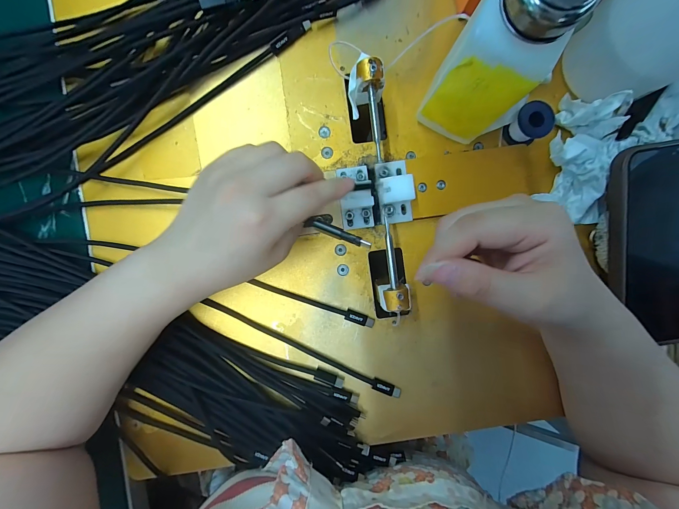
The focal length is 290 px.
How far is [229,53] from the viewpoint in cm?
24.2

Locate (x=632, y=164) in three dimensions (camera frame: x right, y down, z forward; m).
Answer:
(0.216, -0.066, 0.212)

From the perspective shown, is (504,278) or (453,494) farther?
(453,494)

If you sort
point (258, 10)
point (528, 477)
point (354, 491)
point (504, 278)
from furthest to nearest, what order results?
point (528, 477), point (258, 10), point (354, 491), point (504, 278)

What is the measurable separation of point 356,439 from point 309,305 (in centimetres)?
12.4

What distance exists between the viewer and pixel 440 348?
255mm

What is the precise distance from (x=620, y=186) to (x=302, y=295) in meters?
0.262

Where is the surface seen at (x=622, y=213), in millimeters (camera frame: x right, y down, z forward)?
(214, -31, 217)

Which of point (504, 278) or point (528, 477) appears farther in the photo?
point (528, 477)

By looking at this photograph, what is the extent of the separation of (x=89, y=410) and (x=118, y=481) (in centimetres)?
8.9

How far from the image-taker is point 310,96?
250 mm

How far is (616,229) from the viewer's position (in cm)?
22.4

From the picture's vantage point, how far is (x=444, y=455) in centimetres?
34.8

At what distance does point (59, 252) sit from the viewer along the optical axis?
0.242 m

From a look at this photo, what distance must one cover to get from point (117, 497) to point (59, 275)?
0.201 m

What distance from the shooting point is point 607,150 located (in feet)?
0.794

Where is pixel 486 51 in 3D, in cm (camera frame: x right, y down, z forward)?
(8.0, -11.1, 15.7)

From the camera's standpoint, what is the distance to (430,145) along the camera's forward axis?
0.252m

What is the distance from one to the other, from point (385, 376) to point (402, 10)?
0.322 m

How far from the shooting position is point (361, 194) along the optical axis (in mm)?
234

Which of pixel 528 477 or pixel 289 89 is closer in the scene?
pixel 289 89

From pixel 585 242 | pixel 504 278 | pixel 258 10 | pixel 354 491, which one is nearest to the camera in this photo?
pixel 504 278
